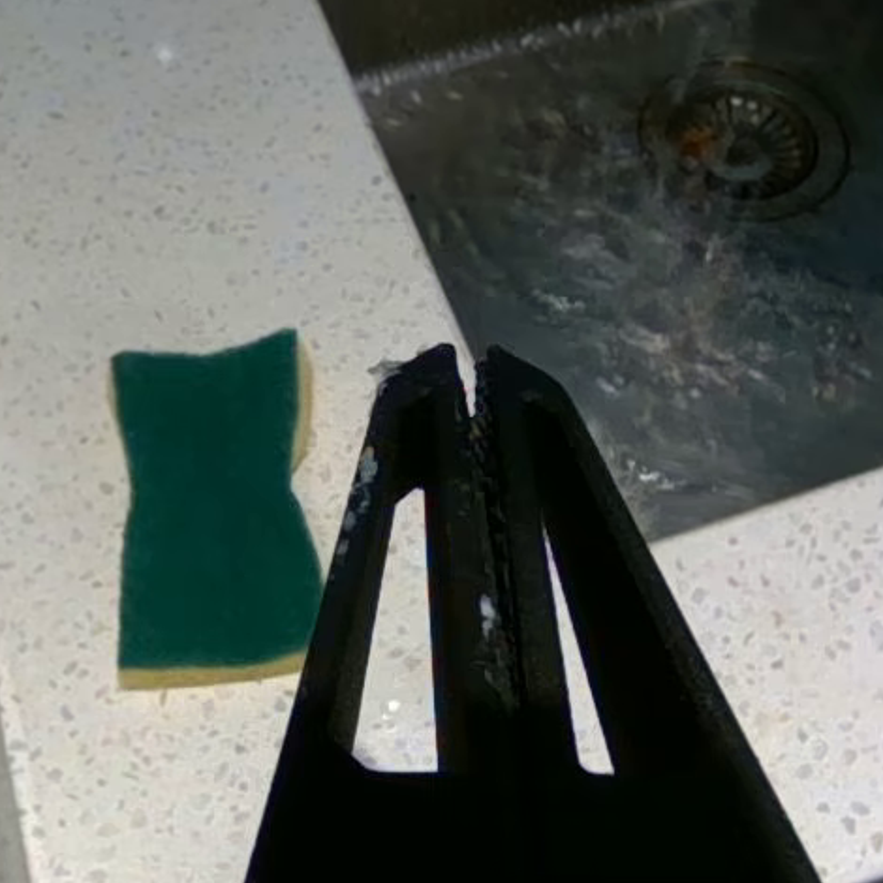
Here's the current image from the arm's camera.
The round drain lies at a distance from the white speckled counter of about 429 mm.
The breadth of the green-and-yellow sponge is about 49 mm.
